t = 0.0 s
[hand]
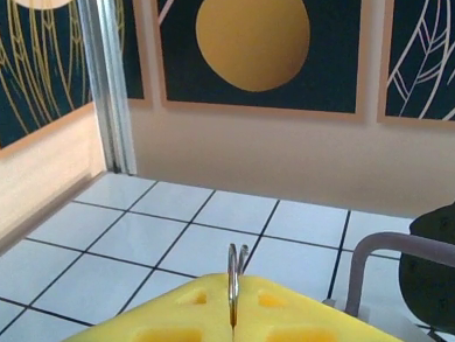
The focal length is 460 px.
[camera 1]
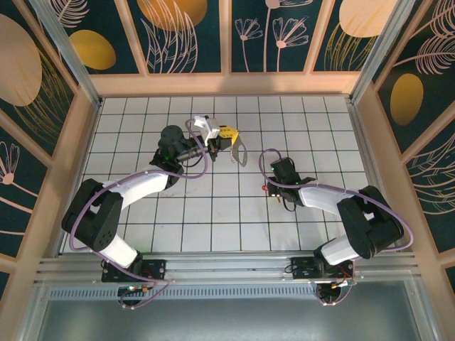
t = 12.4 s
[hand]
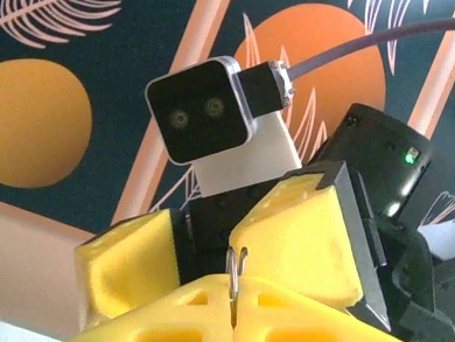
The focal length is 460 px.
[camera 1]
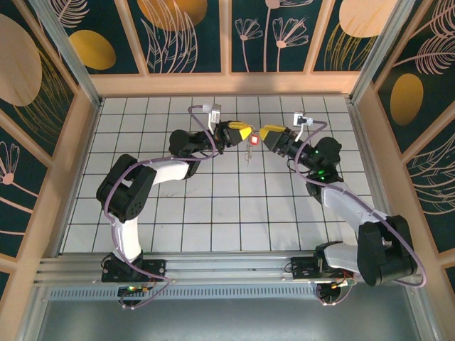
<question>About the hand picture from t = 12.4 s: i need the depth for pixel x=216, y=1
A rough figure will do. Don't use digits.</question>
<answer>Six hundred twelve millimetres.</answer>
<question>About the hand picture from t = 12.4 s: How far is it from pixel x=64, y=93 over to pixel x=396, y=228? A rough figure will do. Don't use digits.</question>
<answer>Four hundred ninety-one millimetres.</answer>
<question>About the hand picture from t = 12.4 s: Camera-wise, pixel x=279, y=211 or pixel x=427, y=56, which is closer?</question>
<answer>Pixel x=279, y=211.</answer>
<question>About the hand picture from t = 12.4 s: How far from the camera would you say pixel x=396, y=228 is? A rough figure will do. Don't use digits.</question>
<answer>Two hundred sixty-nine millimetres.</answer>
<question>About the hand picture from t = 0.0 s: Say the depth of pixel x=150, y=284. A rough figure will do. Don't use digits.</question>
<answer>Five hundred thirty millimetres.</answer>
